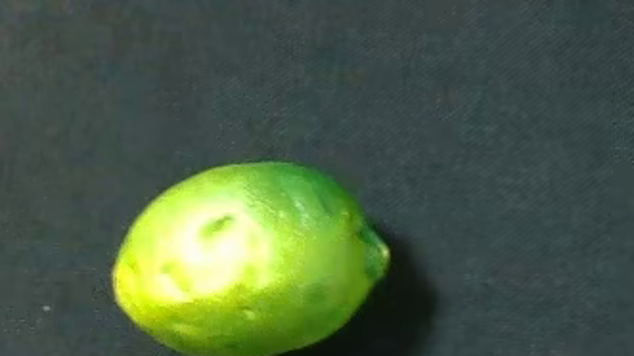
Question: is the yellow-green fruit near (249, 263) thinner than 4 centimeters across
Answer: No.

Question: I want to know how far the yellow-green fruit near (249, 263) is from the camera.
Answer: 35.9 centimeters.

